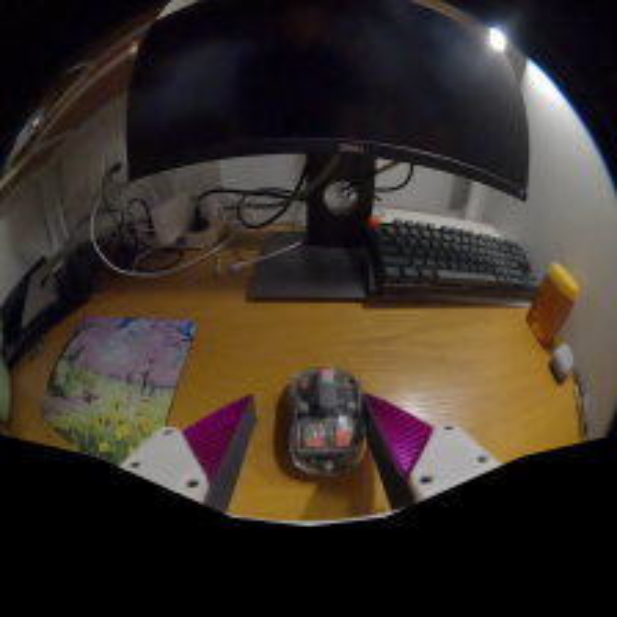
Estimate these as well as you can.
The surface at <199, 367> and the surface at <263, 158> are 45 cm apart.
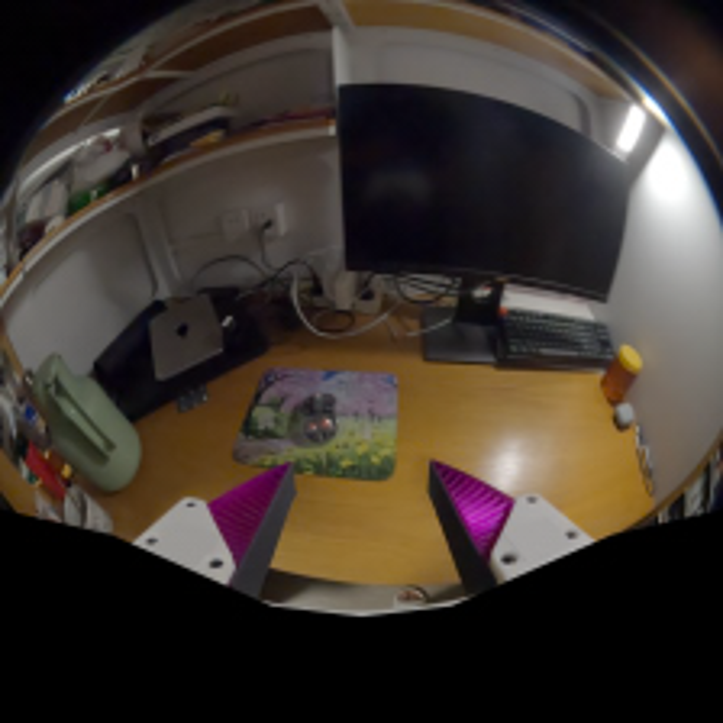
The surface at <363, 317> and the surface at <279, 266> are 30 cm apart.
